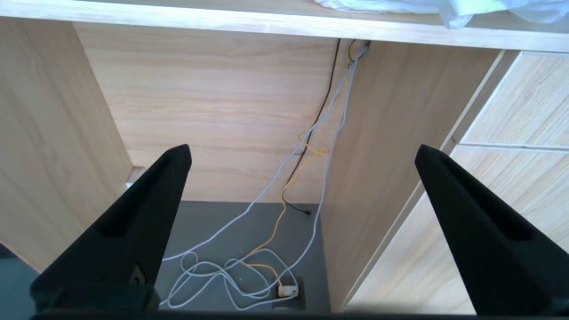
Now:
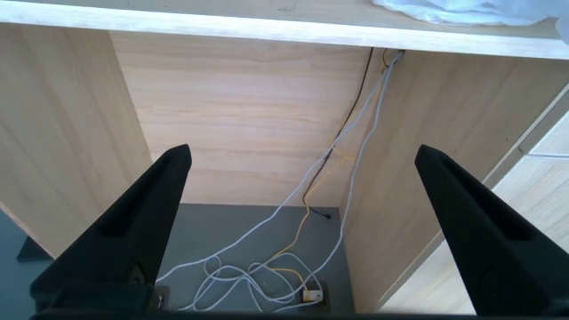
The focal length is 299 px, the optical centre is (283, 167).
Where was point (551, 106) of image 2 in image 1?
[477, 95]
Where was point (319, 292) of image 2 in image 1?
[295, 287]
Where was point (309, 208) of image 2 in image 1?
[287, 204]
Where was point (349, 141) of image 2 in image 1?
[323, 137]
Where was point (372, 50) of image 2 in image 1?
[338, 43]
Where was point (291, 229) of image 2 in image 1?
[269, 225]
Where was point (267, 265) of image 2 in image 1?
[243, 261]
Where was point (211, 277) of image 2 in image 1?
[187, 273]
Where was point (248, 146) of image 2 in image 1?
[223, 142]
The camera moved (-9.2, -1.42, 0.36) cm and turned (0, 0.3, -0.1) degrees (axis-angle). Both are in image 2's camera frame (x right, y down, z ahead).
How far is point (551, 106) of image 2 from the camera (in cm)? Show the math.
Match in image 1: (477, 95)
Lens distortion: small
With the camera's turn undone = (477, 95) rotated by (0, -0.3, 0.1) degrees = (475, 96)
Parallax in x = 475 − 551 = -76 px
Pixels from centre = 475 − 283 = 192 px
Depth = (focal length × move right − pixels from centre × move ahead) / parallax = (299 × (-9.2) − 192 × 0.36) / (-76) = (-2750.8 − 69.12) / (-76) = -2819.92 / (-76) = 37.1 cm
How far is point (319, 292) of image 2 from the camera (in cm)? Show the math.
Match in image 1: (295, 287)
Lens distortion: small
With the camera's turn undone = (295, 287) rotated by (0, -0.3, 0.1) degrees = (293, 287)
Parallax in x = 293 − 319 = -26 px
Pixels from centre = 293 − 283 = 10 px
Depth = (focal length × move right − pixels from centre × move ahead) / parallax = (299 × (-9.2) − 10 × 0.36) / (-26) = (-2750.8 − 3.6) / (-26) = -2754.4 / (-26) = 105.9 cm
